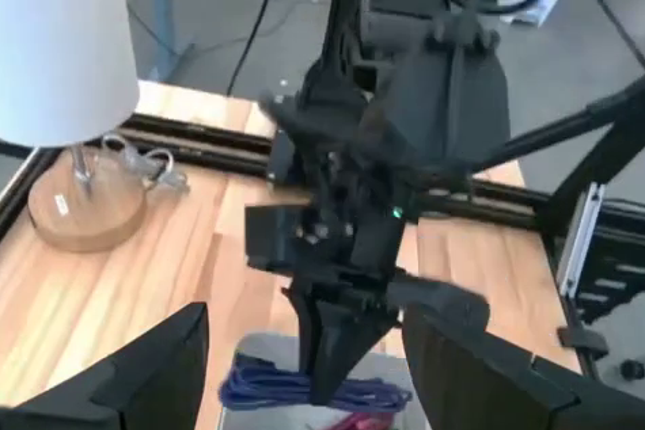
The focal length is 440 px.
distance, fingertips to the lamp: 36.6 cm.
